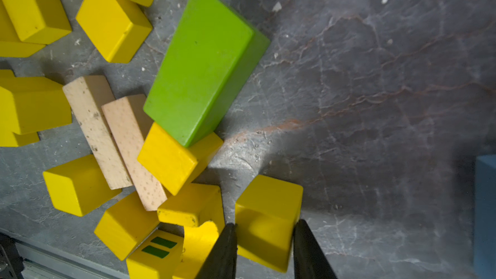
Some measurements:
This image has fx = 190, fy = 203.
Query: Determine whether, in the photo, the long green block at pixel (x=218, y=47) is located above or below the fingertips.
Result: Above
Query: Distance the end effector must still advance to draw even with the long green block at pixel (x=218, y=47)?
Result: Roughly 0.8 inches
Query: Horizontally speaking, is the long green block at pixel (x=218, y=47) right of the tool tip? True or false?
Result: False
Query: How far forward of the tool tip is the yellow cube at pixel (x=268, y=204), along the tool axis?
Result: Roughly 0.2 inches
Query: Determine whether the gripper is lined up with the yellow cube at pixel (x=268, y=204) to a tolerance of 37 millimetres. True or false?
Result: True
